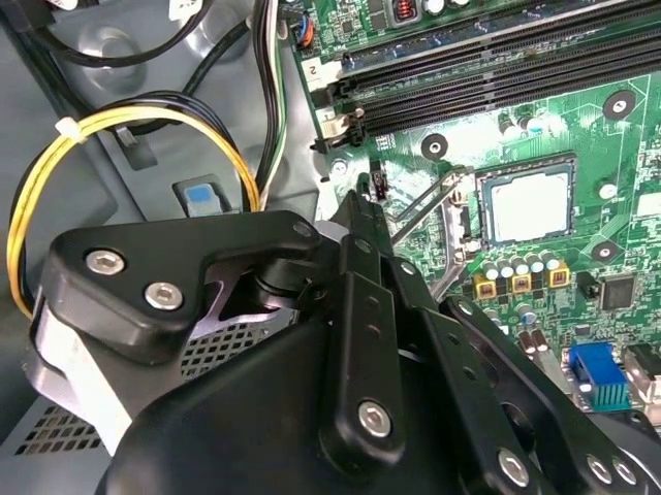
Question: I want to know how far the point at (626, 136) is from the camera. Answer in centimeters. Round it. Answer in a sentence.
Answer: The point at (626, 136) sits 17 cm from the camera.

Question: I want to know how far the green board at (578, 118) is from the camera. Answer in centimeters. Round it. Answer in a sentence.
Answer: The green board at (578, 118) sits 17 cm from the camera.

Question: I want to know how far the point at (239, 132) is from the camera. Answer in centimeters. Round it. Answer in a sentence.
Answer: The point at (239, 132) sits 20 cm from the camera.

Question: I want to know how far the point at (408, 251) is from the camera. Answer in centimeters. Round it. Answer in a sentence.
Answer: The point at (408, 251) sits 21 cm from the camera.

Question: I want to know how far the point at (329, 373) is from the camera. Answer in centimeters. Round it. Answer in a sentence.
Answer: The point at (329, 373) sits 7 cm from the camera.

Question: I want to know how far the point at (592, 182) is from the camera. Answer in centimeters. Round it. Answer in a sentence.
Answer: The point at (592, 182) sits 19 cm from the camera.

